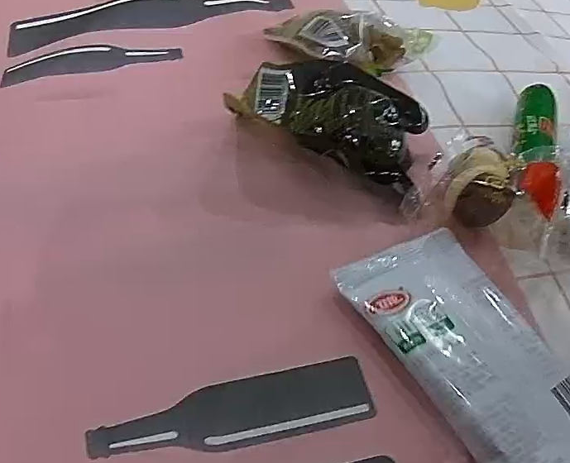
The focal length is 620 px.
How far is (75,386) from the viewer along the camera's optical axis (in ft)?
0.645

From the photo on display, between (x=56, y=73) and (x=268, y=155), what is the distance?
0.417 feet

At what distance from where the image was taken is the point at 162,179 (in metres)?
0.260

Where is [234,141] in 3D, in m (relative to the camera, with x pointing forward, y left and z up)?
(0.280, 0.023, 0.041)

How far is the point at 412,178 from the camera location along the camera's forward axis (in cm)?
27.8

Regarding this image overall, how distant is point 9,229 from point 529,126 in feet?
0.796

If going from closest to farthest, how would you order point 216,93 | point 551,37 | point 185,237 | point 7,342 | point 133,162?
point 7,342 < point 185,237 < point 133,162 < point 216,93 < point 551,37

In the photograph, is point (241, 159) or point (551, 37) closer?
point (241, 159)

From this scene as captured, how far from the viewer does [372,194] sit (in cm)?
26.6

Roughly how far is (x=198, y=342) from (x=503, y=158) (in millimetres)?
145

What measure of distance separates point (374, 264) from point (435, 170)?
6.5 centimetres

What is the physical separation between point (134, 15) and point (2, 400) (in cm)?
24.4

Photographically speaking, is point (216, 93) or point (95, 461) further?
point (216, 93)

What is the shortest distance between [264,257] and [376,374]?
0.063 meters

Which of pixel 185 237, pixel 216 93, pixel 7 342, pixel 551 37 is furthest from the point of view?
pixel 551 37

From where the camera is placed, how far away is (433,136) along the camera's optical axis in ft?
0.985

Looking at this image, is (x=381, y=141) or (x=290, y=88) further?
(x=290, y=88)

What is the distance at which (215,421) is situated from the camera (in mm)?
194

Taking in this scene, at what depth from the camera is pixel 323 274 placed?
0.777 feet

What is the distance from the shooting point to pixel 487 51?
14.28 inches

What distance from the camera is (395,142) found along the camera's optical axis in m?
0.260

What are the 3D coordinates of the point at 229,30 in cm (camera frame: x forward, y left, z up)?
(34.2, 3.1, 11.7)

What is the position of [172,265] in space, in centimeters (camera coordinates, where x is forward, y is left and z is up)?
(23.2, 4.3, -1.2)
